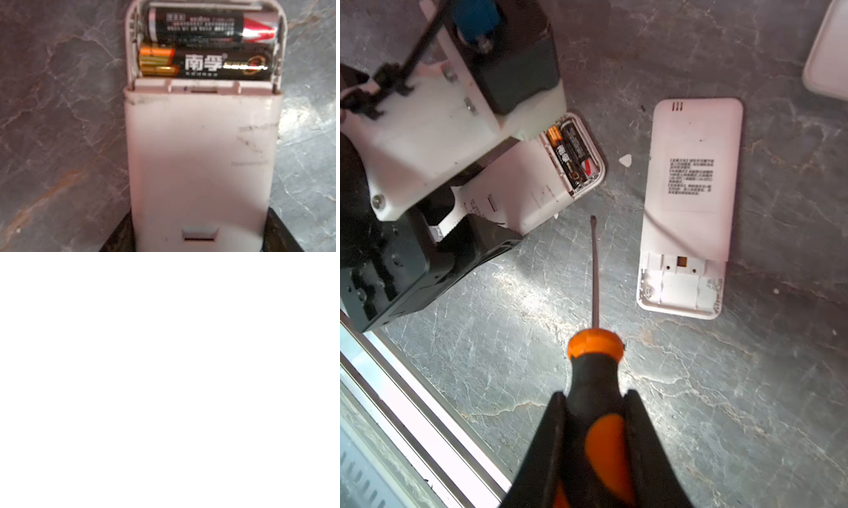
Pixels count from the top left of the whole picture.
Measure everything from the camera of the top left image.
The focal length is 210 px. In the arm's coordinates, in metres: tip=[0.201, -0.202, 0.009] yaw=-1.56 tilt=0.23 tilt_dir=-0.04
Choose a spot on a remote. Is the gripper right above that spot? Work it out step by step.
Remote: pixel (199, 158)
Spot straight below the gripper: (196, 223)
Offset right in the picture ≈ 0.000 m
Offset up in the picture ≈ 0.036 m
Picture right, in the arm's axes = (cos(yaw), sin(yaw)) = (cos(-1.56), sin(-1.56)) = (0.011, -1.000)
Picture up, in the arm's axes = (-sin(yaw), cos(yaw)) = (1.000, 0.011)
Move = offset right * picture right + offset up * picture up = 0.000 * (0.011, -1.000) + 0.036 * (1.000, 0.011) = (0.036, 0.000) m
New position = tip + move = (0.201, -0.202) + (0.036, 0.000) = (0.237, -0.202) m
Distance to move = sqrt(0.036^2 + 0.000^2) = 0.036 m
Lined up (within 0.02 m)? 0.036 >= 0.02, so no
